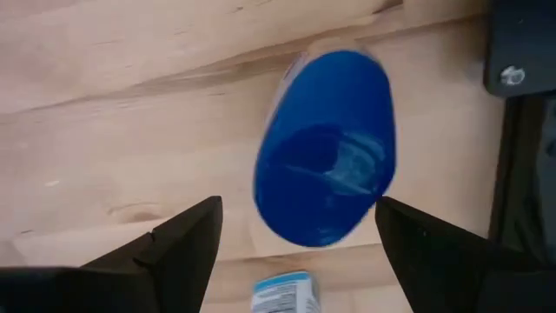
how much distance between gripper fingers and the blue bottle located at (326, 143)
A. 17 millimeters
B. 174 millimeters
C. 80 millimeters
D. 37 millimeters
D.
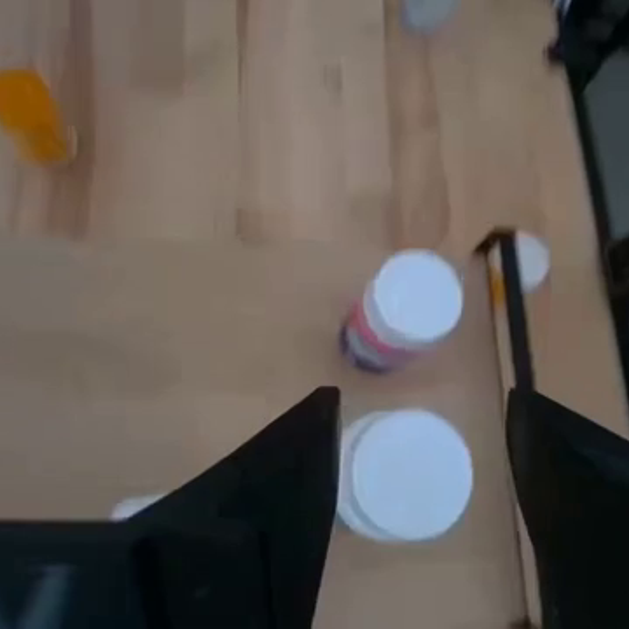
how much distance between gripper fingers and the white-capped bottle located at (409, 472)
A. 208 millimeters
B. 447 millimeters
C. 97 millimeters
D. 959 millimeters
C.
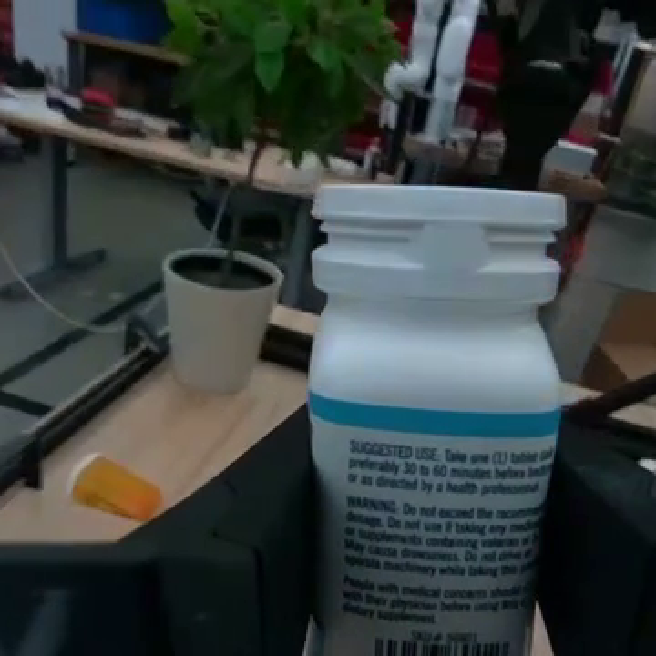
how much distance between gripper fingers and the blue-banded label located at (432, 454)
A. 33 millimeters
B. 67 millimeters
A.
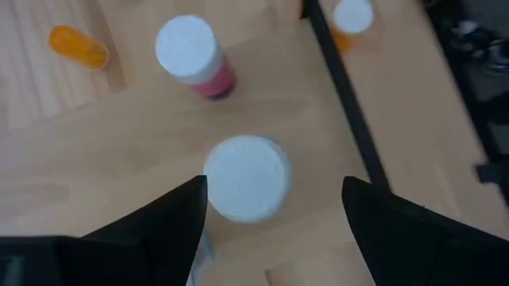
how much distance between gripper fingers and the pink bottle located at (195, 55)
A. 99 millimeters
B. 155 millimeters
A.
